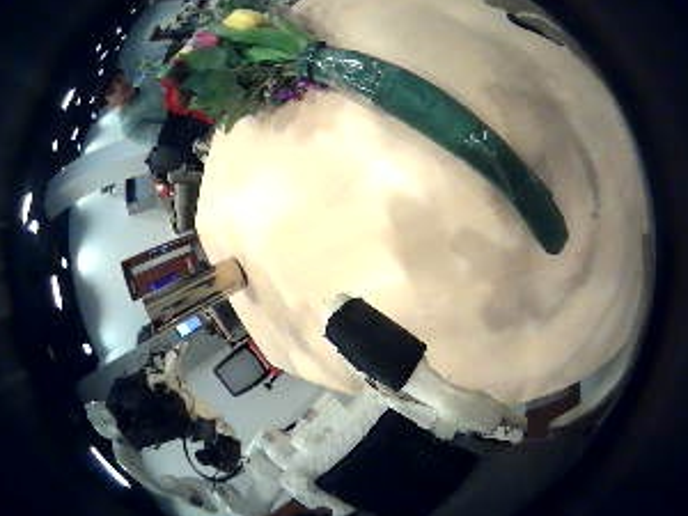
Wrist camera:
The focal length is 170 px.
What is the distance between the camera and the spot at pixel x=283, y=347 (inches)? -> 19.6
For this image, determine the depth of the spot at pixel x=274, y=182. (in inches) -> 10.0
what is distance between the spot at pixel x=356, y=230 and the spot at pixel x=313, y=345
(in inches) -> 11.9
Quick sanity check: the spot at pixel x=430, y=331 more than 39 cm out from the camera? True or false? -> false
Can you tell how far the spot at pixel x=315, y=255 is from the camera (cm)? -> 26.1
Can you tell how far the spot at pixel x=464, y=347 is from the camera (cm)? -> 18.2
